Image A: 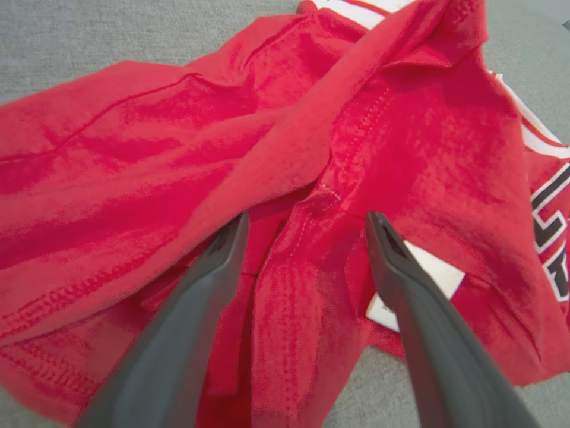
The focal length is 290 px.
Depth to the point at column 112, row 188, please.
From the viewpoint of this photo, the point at column 112, row 188 is 10.4 cm away.
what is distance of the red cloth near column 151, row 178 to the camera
In this image, the depth of the red cloth near column 151, row 178 is roughly 10.8 cm.
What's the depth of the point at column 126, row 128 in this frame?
The range from the camera to the point at column 126, row 128 is 11.6 cm.
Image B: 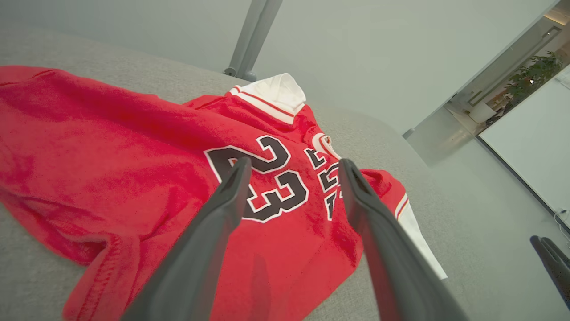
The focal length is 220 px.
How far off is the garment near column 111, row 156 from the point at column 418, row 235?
The segment joining the point at column 418, row 235 and the garment near column 111, row 156 has a length of 36.8 cm.
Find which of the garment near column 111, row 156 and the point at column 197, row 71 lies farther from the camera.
Comparing how far the garment near column 111, row 156 and the point at column 197, row 71 are from the camera, the farther is the point at column 197, row 71.
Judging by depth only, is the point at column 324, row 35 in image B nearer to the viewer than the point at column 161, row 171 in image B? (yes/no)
no
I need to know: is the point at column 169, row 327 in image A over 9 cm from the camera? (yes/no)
no
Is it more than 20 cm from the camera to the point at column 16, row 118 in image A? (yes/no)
no
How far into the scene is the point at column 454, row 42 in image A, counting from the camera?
The point at column 454, row 42 in image A lies at roughly 11.3 cm from the camera.
